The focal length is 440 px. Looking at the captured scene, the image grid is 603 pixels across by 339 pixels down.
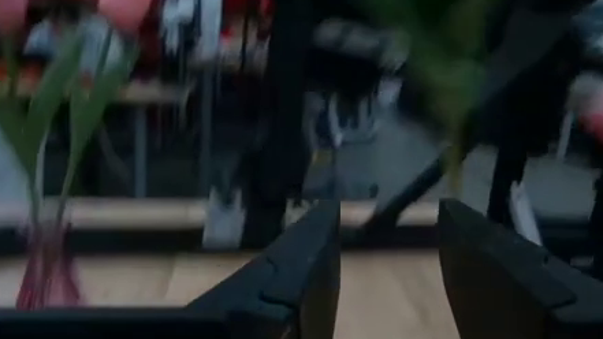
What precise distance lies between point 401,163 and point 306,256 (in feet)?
11.564

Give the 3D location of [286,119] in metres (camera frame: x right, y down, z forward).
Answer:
(-0.017, -0.063, 0.559)

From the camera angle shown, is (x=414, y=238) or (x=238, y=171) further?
(x=414, y=238)

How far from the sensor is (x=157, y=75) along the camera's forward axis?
2.691m

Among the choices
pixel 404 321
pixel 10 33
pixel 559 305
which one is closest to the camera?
pixel 559 305

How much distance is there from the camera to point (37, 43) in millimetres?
2800

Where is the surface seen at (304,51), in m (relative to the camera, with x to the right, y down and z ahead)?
(0.002, -0.061, 0.227)

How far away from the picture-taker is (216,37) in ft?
7.880

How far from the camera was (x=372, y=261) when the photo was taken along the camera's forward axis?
619mm

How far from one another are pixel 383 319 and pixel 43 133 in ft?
1.212

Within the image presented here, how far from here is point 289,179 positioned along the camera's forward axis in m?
0.591

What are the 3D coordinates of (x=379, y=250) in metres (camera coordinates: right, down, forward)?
(0.115, 0.119, 0.649)

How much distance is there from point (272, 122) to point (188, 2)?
2026 millimetres

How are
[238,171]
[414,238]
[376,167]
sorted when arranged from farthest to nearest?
[376,167] → [414,238] → [238,171]

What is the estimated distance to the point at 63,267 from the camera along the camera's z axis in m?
0.366

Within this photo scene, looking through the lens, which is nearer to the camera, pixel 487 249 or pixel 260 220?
pixel 487 249

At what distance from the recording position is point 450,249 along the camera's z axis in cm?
9.2

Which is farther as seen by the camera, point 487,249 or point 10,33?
point 10,33

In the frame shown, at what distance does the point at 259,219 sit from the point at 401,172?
3000 millimetres

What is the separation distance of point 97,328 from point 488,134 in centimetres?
14.4

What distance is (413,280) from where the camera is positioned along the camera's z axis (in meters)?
0.575

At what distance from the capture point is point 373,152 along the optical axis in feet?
11.399

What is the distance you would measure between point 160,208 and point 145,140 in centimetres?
231.0
